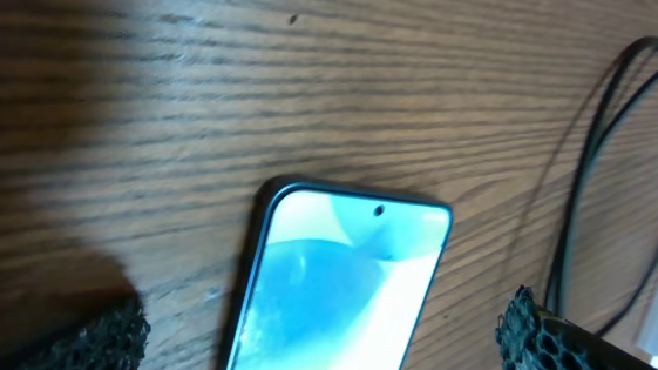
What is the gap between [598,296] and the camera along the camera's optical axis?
27.6 centimetres

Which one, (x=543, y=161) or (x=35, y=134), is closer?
(x=35, y=134)

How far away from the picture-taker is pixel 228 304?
11.1 cm

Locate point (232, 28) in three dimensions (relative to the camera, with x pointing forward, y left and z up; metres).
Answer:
(0.088, 0.022, 0.036)

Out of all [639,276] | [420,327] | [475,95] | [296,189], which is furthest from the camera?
[639,276]

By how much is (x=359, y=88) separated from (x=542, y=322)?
0.075 meters

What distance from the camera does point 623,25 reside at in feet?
0.586

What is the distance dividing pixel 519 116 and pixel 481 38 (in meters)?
0.043

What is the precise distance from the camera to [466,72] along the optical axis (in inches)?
5.22

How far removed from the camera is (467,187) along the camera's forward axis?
15.3 centimetres

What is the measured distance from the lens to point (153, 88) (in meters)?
0.083

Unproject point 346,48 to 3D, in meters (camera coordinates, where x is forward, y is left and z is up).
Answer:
(0.105, -0.005, 0.038)

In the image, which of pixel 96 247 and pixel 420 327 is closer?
pixel 96 247

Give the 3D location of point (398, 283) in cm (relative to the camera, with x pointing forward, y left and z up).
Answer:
(13.5, -2.4, -3.5)

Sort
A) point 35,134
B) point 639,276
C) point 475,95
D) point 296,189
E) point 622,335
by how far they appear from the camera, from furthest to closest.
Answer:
point 622,335 → point 639,276 → point 475,95 → point 296,189 → point 35,134

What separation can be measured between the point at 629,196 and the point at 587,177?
0.079 metres

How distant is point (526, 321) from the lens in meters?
0.087

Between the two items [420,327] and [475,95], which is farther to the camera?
[420,327]

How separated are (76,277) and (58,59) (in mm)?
48

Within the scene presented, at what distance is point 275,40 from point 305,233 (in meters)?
0.051

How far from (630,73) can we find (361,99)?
0.172 metres

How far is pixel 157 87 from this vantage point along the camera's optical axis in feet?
0.275

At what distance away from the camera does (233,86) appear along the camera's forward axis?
0.092m
